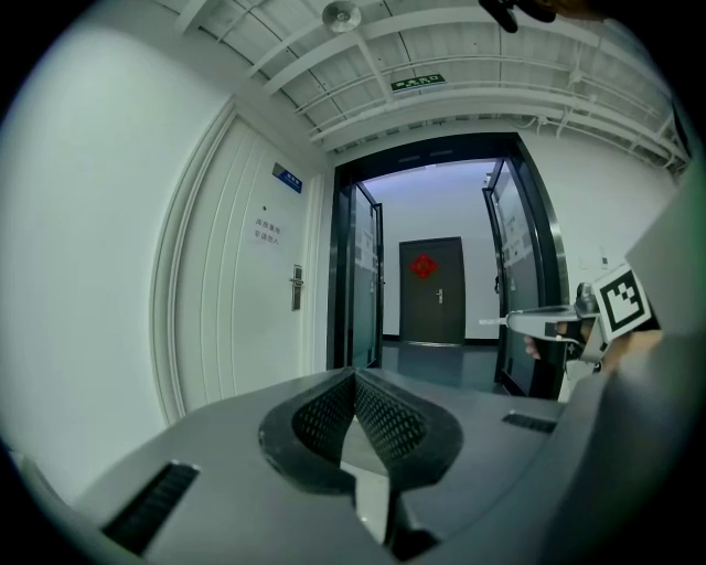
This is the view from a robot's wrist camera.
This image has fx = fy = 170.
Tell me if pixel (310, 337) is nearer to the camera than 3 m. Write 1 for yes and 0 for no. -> 1
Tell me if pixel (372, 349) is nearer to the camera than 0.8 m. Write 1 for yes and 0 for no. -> 0
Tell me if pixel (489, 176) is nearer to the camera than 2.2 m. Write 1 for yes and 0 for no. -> 0
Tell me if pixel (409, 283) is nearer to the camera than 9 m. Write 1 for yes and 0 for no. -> 1
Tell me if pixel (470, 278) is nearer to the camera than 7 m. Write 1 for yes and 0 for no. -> 1
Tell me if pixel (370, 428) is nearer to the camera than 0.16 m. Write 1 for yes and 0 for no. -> 1
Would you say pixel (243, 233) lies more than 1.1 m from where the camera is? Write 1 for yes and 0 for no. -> 0
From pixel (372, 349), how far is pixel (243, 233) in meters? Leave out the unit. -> 1.72
